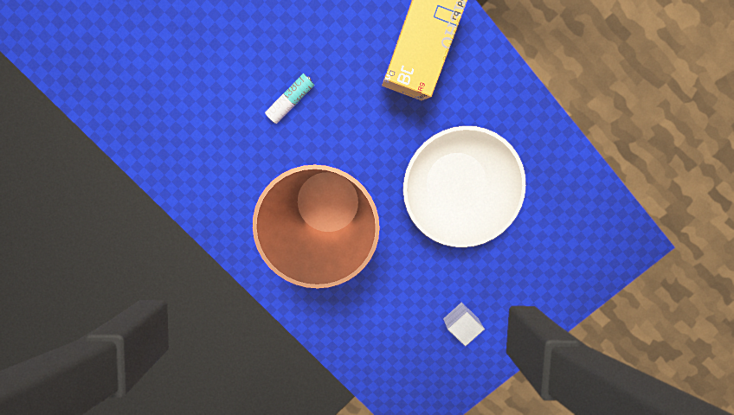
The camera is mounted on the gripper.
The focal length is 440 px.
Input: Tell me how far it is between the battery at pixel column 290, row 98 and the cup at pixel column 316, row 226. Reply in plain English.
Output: My estimate is 12.1 cm.
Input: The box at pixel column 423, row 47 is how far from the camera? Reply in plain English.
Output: Estimated at 33.7 cm.
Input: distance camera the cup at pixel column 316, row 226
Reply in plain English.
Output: It's roughly 42.2 cm from the lens.
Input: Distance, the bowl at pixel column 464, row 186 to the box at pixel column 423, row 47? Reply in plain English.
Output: About 13.9 cm apart.
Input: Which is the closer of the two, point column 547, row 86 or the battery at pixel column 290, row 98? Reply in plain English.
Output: The battery at pixel column 290, row 98 is in front.
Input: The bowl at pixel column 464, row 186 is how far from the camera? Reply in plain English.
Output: 41.6 cm or so.
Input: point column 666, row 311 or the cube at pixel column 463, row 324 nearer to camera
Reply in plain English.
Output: Going with the cube at pixel column 463, row 324.
